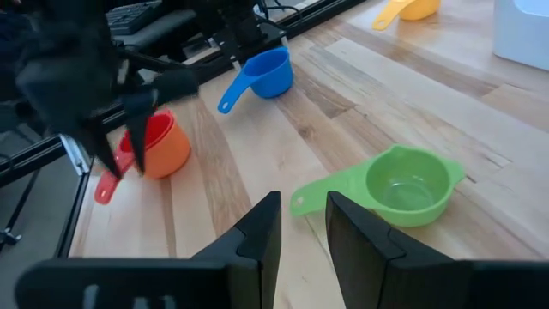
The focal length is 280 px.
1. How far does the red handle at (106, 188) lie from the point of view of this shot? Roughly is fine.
Approximately 33 centimetres
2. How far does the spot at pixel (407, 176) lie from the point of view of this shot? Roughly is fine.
Approximately 24 centimetres
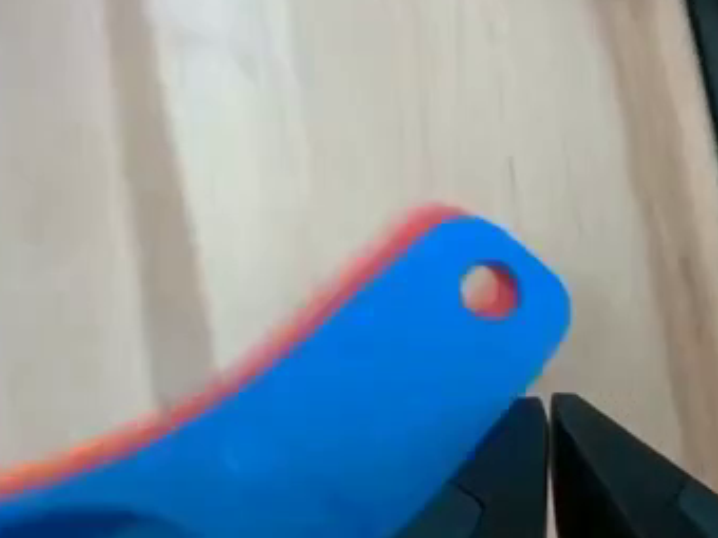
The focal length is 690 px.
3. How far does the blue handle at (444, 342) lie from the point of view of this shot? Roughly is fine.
Approximately 12 centimetres
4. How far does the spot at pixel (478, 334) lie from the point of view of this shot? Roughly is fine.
Approximately 12 centimetres
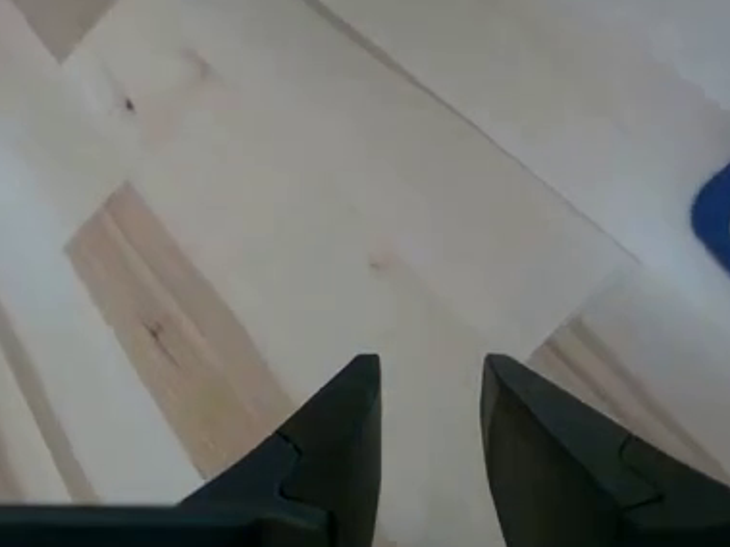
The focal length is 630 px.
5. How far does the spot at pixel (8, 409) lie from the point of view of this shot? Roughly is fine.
Approximately 23 centimetres
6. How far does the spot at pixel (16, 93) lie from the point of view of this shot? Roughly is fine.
Approximately 28 centimetres
